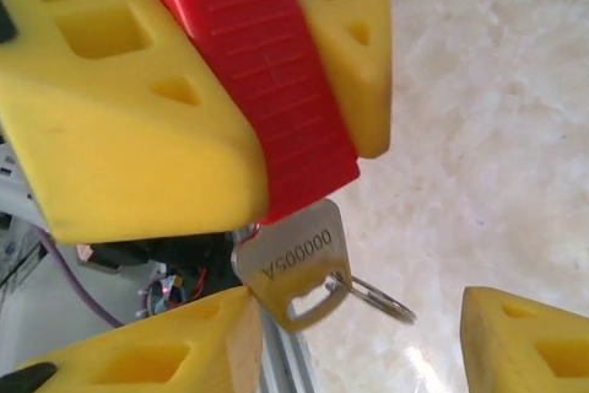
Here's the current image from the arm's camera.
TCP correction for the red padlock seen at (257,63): Left 16 mm, up 50 mm
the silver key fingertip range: 18 mm
